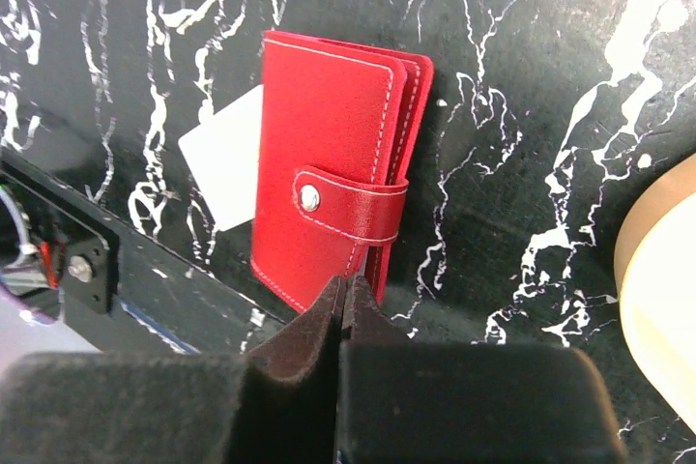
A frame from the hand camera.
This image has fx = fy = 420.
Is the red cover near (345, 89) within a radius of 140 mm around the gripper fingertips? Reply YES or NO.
YES

